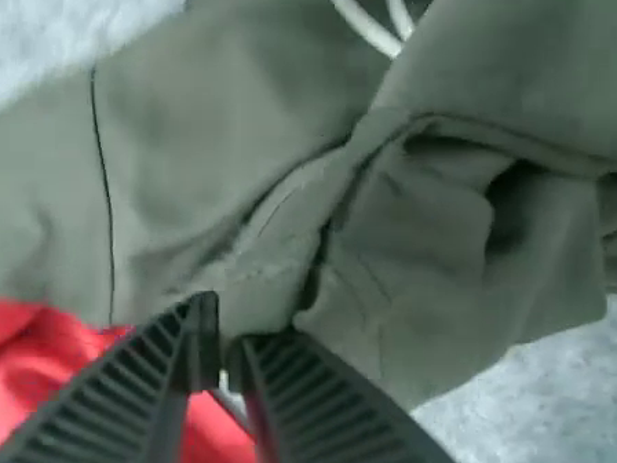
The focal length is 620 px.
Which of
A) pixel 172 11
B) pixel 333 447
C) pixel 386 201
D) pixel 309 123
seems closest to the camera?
pixel 333 447

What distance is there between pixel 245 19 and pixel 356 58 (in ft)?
0.129

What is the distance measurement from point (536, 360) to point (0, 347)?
199mm

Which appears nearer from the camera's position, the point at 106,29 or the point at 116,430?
the point at 116,430

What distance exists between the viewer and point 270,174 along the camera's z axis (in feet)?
0.698

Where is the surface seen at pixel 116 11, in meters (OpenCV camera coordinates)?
(-0.075, -0.085, 0.234)

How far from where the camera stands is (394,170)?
5.58 inches

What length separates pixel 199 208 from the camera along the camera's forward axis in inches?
8.58

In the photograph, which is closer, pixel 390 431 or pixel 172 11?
pixel 390 431

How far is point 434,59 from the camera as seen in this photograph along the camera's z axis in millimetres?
148

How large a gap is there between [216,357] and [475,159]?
79 millimetres

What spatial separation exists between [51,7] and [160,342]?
180mm

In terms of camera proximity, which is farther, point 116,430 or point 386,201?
point 386,201

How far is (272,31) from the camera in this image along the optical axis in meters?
0.206

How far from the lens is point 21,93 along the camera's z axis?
243 millimetres

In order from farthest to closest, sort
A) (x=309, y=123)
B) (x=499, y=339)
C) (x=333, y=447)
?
(x=309, y=123), (x=499, y=339), (x=333, y=447)

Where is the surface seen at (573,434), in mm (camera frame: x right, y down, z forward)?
(95, 73, 237)

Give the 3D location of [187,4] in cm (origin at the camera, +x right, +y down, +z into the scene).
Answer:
(-4.5, -8.5, 22.7)

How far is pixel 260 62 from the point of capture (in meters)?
0.207

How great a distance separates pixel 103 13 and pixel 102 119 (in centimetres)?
4.8

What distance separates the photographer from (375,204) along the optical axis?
140 mm

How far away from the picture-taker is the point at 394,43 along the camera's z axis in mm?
205

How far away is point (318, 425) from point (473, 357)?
0.257 ft
